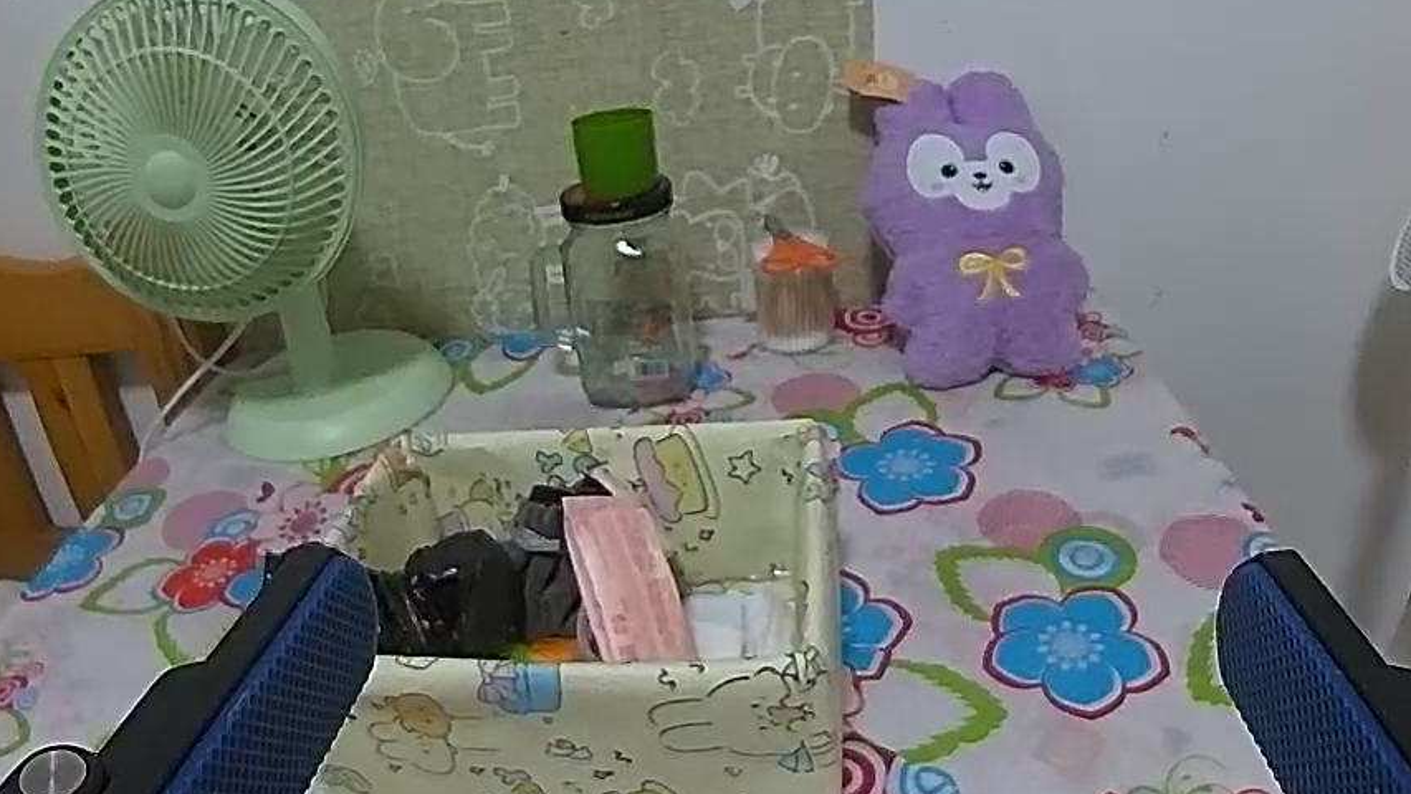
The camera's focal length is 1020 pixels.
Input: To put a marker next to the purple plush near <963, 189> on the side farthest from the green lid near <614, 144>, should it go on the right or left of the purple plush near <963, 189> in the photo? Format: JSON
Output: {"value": "right"}
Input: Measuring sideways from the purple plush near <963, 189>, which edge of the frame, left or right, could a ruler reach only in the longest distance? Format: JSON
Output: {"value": "left"}
